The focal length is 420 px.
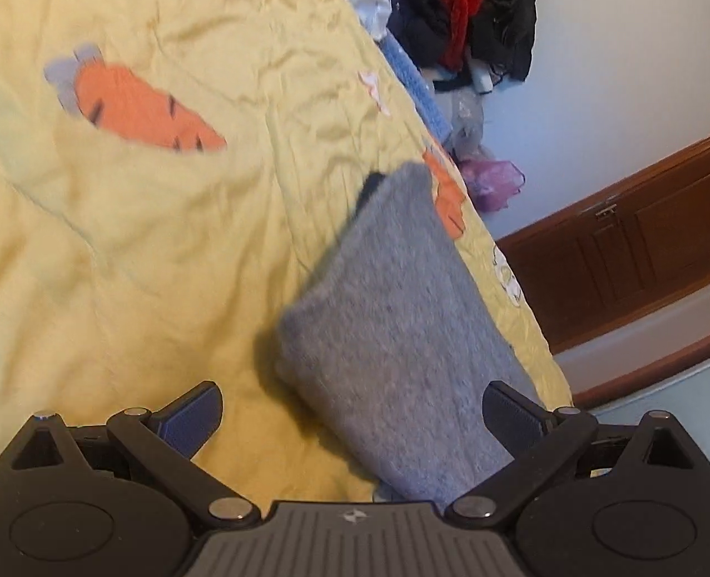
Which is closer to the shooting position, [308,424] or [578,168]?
[308,424]

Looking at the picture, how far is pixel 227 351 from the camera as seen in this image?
0.503ft

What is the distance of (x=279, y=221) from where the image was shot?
0.698 ft

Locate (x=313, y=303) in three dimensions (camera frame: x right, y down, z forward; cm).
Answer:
(-1.8, 0.7, 18.1)

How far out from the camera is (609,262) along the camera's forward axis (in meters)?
2.121

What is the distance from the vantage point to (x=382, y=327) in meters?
0.222

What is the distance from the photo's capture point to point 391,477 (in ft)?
0.619

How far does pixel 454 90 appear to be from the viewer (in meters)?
1.575

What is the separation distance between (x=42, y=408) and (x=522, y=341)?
54.5cm

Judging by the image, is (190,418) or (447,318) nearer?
(190,418)

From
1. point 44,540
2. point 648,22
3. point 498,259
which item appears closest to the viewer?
point 44,540

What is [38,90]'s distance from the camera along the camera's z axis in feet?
0.362

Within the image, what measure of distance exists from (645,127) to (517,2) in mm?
1040

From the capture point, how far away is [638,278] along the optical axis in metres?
2.110

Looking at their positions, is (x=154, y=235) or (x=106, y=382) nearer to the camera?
(x=106, y=382)

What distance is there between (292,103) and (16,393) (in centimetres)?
24.7

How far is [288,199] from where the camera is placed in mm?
227

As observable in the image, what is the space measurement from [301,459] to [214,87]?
0.197m

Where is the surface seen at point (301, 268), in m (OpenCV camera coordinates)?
(-0.028, -0.010, 0.215)

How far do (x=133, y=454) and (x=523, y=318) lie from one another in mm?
584

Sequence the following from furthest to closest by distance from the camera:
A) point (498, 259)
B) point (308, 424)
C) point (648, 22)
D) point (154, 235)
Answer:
point (648, 22) > point (498, 259) > point (308, 424) > point (154, 235)

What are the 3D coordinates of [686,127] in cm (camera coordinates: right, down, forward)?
(184.1, -88.7, 162.7)

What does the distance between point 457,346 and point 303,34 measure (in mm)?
297
